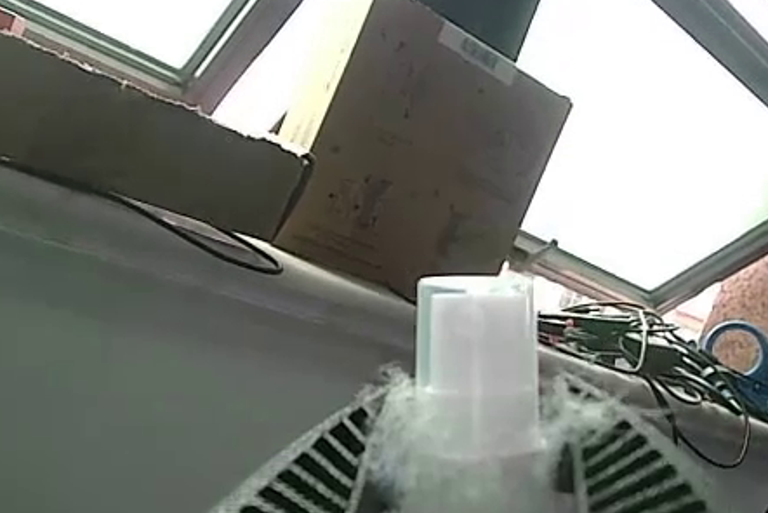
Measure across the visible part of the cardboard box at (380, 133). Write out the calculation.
Physical size ~ 19.4 cm
Opposite edges: (296, 97), (530, 199)
Size in pixels = sqrt((530 - 296)**2 + (199 - 97)**2) = 255 px
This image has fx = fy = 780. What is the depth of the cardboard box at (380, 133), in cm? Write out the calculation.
Distance = focal length * physical size / size in pixels = 780 * 19.4 / 255 = 59.3 cm
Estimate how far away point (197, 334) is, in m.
0.46
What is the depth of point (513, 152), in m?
0.60
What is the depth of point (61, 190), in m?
0.37
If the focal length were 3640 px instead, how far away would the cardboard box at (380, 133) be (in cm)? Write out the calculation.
Distance = focal length * physical size / size in pixels = 3640 * 19.4 / 255 = 276.9 cm
